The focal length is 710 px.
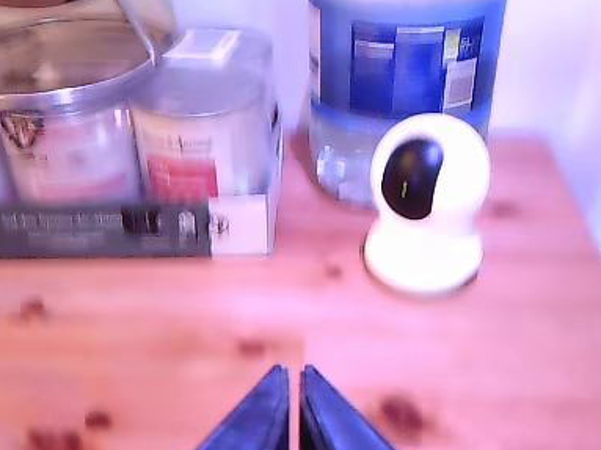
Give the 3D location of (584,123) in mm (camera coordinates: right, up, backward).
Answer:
(276, 99, -703)

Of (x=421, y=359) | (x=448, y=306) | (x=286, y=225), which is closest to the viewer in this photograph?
(x=421, y=359)

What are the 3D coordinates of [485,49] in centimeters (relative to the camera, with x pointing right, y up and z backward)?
(13.7, 13.0, -53.5)

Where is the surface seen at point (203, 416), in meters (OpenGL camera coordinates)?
(-0.057, -0.112, -0.413)

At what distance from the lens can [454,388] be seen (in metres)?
0.429

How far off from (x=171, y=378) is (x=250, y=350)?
0.176 feet

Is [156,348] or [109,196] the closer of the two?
[156,348]

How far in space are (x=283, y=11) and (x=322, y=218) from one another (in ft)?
0.679

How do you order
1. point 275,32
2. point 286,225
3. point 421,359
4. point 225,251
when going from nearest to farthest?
1. point 421,359
2. point 225,251
3. point 286,225
4. point 275,32

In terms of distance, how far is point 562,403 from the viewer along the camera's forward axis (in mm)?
418

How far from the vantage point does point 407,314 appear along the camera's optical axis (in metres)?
0.488

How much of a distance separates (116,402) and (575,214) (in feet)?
1.293

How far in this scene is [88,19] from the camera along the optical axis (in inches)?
26.52

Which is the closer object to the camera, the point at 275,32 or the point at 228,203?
the point at 228,203

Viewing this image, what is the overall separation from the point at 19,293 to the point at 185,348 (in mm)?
145

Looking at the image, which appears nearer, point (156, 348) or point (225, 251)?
point (156, 348)

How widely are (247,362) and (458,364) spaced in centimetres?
13.3

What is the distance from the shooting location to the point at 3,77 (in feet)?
1.791

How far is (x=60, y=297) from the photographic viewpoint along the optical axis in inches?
20.21

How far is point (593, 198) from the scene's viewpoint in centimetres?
74.6

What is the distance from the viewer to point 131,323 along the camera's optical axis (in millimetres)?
485

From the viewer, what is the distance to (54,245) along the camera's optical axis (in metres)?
0.543

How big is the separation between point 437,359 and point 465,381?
24 millimetres
